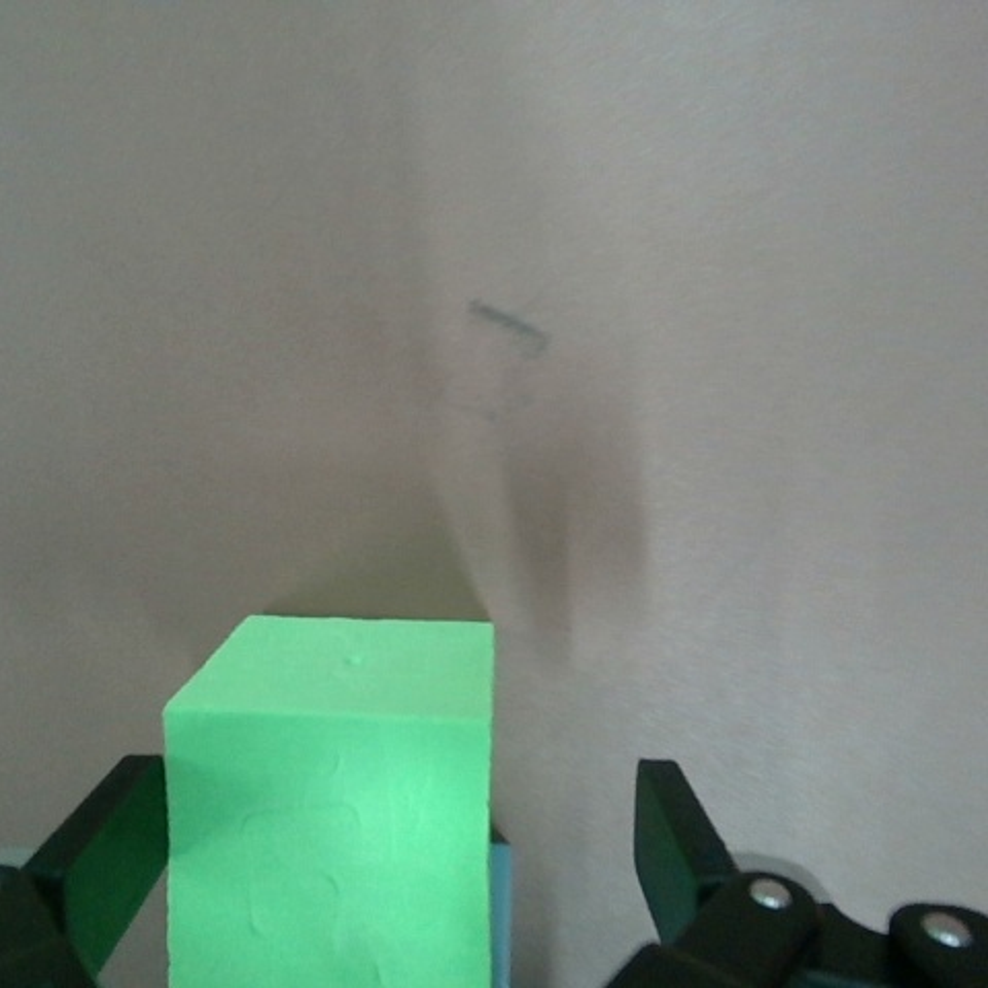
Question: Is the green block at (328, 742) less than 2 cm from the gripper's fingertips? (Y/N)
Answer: N

